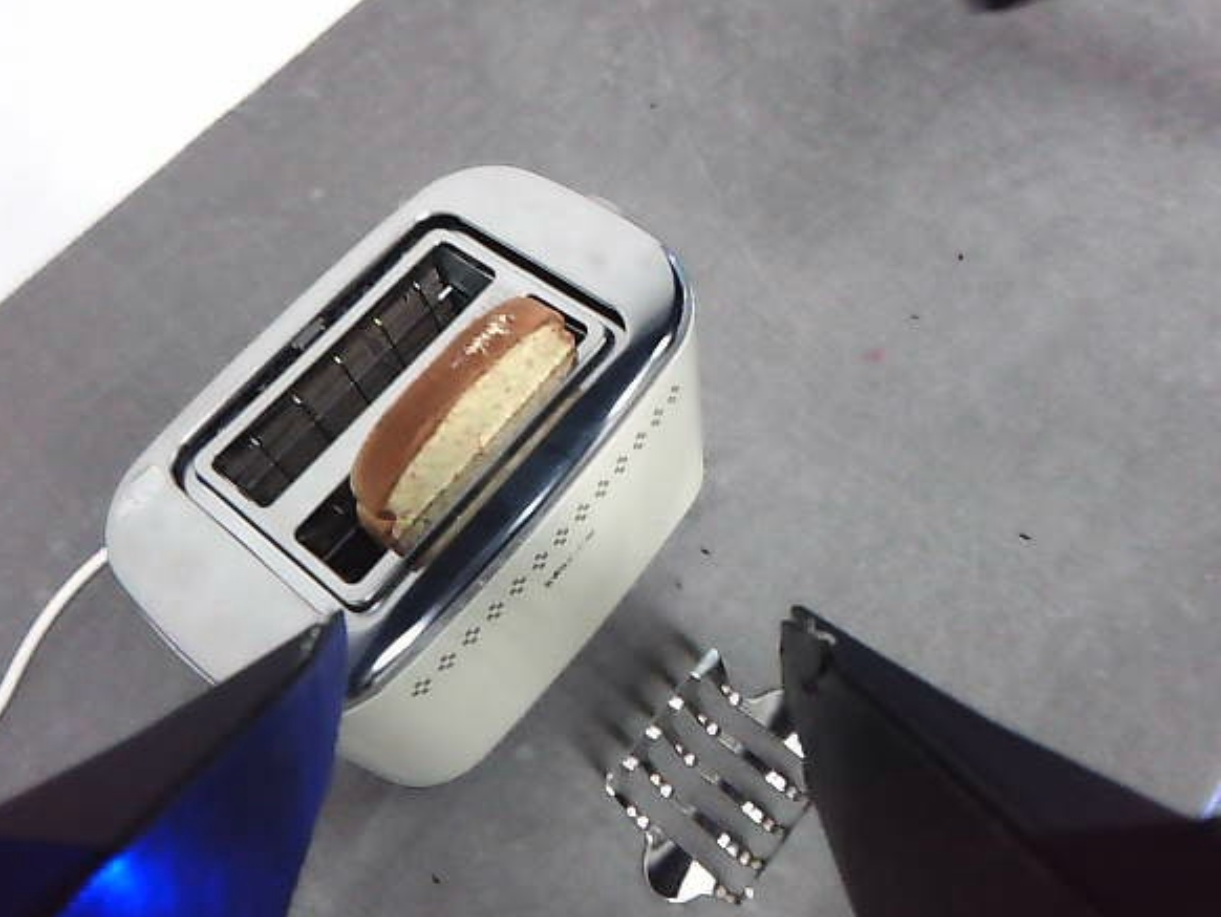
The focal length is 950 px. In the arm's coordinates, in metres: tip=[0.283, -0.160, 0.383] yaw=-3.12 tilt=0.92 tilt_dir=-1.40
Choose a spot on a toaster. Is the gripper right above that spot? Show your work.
Toaster: pixel (240, 548)
Spot straight below the gripper: (724, 914)
Offset right in the picture ≈ -0.164 m
Offset up in the picture ≈ 0.114 m
Picture right, in the arm's axes = (cos(yaw), sin(yaw)) = (cos(-3.12), sin(-3.12)) = (-1.000, -0.022)
Picture up, in the arm's axes = (-sin(yaw), cos(yaw)) = (0.022, -1.000)
Move = offset right * picture right + offset up * picture up = -0.164 * (-1.000, -0.022) + 0.114 * (0.022, -1.000) = (0.167, -0.110) m
Goal = tip + move = (0.283, -0.160) + (0.167, -0.110) = (0.450, -0.270) m
Length of the move = sqrt(0.167^2 + (-0.110)^2) = 0.200 m
Lined up (within 0.02 m)? 0.200 >= 0.02, so no
